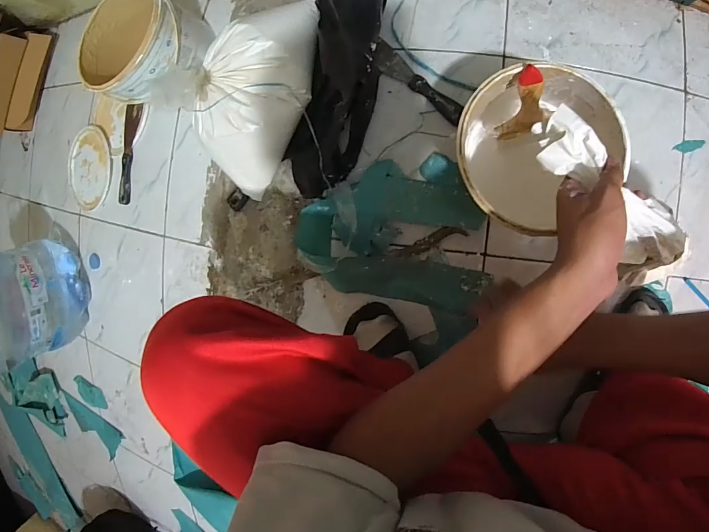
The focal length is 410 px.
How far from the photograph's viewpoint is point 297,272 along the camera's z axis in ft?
2.16

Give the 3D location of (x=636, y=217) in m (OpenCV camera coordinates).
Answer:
(0.243, -0.043, 0.293)

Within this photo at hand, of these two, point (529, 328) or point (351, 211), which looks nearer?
point (529, 328)

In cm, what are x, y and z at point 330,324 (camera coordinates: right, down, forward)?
(-4.0, 9.2, 65.2)

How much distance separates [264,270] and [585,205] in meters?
0.51

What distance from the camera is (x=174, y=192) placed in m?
0.69

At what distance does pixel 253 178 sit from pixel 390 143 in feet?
0.70

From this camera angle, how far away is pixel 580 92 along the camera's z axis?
0.37 meters

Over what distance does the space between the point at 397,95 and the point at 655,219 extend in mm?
399

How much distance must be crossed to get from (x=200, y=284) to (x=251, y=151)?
0.903 feet

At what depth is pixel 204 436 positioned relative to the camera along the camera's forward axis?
29.3 cm

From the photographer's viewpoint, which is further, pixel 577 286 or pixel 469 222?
pixel 469 222

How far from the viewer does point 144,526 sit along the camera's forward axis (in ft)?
3.37

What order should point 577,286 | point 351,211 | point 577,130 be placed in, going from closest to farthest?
point 577,286 → point 577,130 → point 351,211

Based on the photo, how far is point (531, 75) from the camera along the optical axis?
344mm

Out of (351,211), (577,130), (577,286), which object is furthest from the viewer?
(351,211)

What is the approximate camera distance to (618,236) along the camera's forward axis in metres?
0.25

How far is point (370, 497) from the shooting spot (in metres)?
0.27

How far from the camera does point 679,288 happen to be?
482 millimetres

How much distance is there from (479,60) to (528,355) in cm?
44.6

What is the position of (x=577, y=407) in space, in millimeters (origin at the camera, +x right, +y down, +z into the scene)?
(320, 215, 514)

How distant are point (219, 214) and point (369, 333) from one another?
12.60 inches
